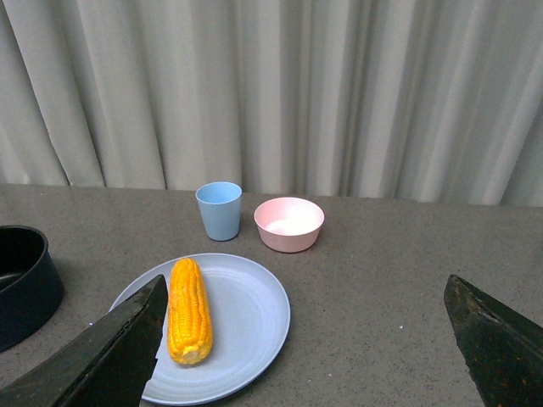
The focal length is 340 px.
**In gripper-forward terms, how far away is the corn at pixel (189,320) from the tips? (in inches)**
7.4 in ahead.

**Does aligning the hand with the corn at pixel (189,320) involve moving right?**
no

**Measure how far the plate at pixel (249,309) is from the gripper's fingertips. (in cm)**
It's 36.9 cm.

